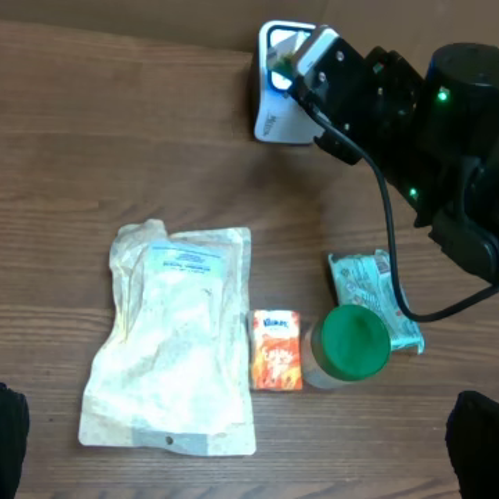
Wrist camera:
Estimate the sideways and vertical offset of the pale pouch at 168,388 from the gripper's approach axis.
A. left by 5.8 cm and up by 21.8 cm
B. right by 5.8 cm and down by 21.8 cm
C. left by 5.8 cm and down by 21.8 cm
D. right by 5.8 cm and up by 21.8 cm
C.
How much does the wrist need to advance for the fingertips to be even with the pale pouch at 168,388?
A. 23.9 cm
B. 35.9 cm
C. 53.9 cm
A.
